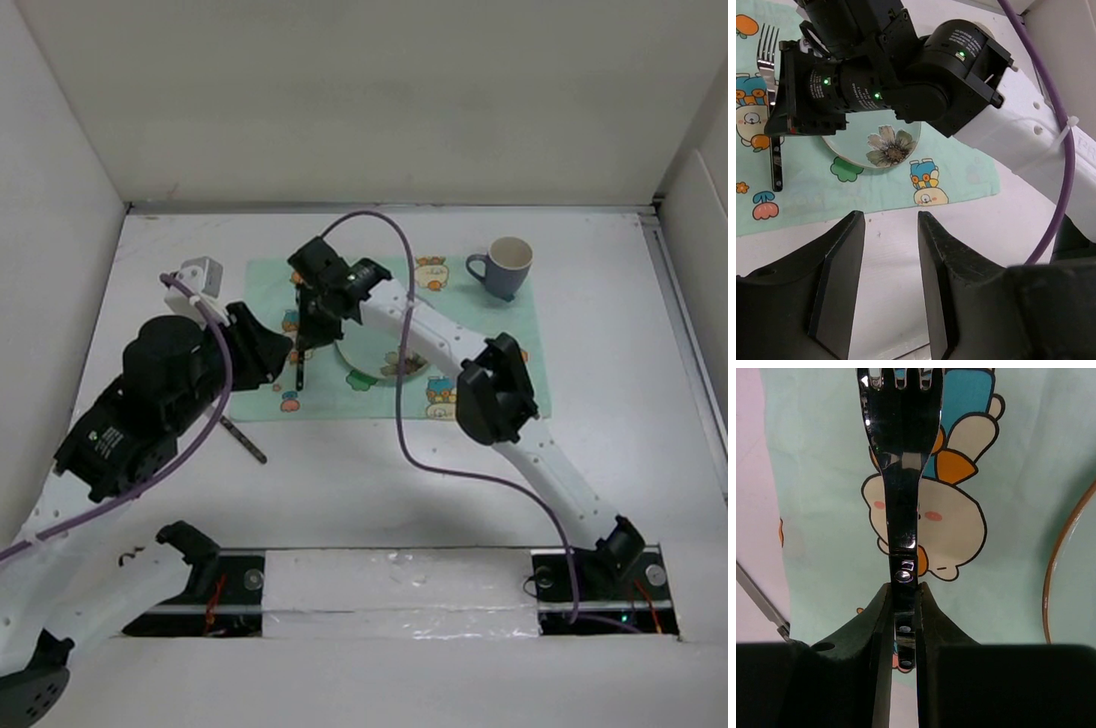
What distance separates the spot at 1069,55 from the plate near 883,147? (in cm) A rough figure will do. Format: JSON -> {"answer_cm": 63}
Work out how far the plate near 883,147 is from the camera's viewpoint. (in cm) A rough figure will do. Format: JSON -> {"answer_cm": 50}
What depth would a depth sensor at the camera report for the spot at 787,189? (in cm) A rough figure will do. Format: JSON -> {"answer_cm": 40}
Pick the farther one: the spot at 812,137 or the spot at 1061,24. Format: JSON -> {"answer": "spot at 1061,24"}
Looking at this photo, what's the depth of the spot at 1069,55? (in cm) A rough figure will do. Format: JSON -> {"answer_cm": 81}
